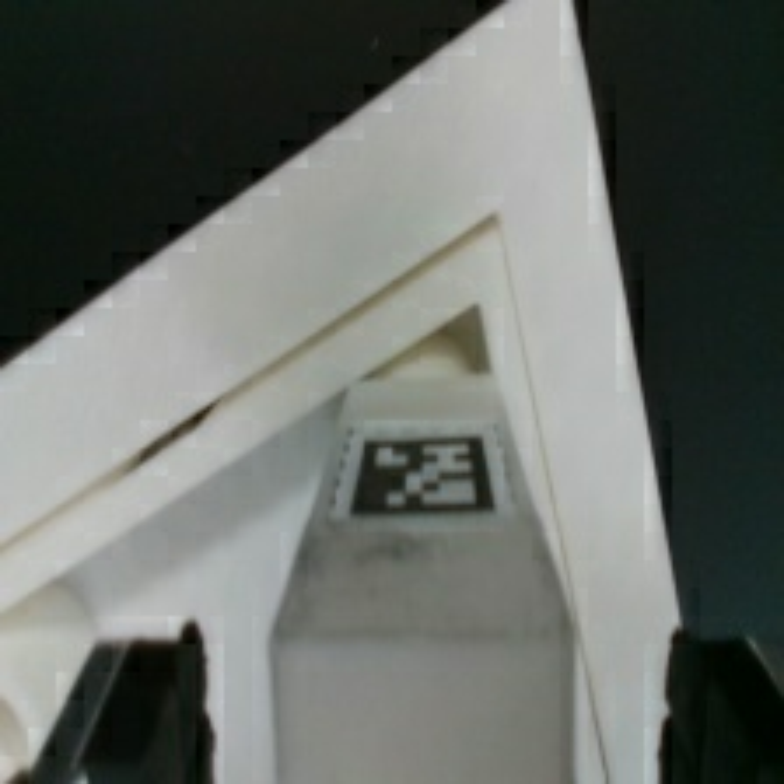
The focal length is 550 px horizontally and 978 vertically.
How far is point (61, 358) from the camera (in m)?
0.12
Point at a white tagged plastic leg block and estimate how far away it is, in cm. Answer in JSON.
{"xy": [421, 635], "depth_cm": 5.7}
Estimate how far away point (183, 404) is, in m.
0.12
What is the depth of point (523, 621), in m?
0.06
